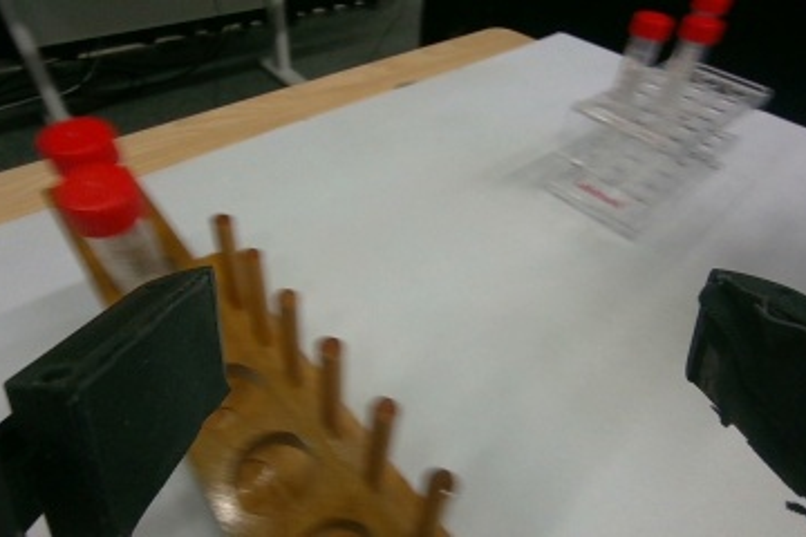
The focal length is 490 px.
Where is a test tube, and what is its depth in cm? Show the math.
Location: (97, 195)
Edge pixels: (87, 243), (145, 204)
Size in pixels = √((145 - 87)² + (243 - 204)²) = 70 px
Real size ≈ 1.9 cm
Depth = focal length × real size / size in pixels = 490 × 1.9 / 70 = 13.3 cm
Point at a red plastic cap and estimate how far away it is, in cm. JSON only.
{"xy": [75, 139], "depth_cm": 15.0}
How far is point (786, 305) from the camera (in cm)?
7.0
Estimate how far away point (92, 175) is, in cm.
13.8
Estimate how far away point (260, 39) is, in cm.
202.2
